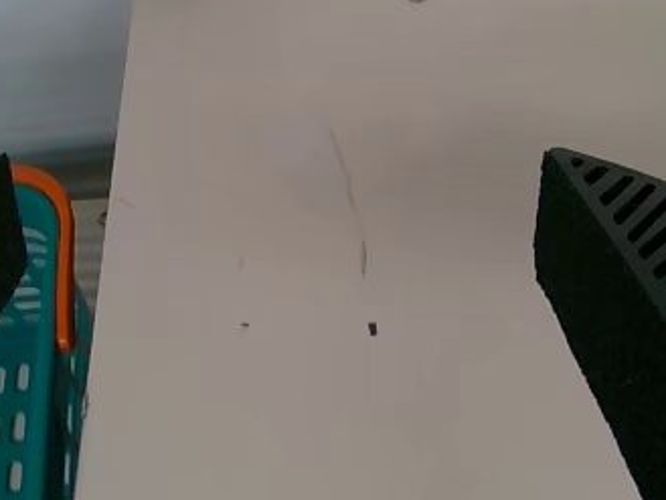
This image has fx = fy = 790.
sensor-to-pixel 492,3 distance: 44.5 centimeters
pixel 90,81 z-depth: 60.3 centimeters
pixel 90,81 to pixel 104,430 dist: 34.0 centimeters
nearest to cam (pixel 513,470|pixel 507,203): pixel 513,470
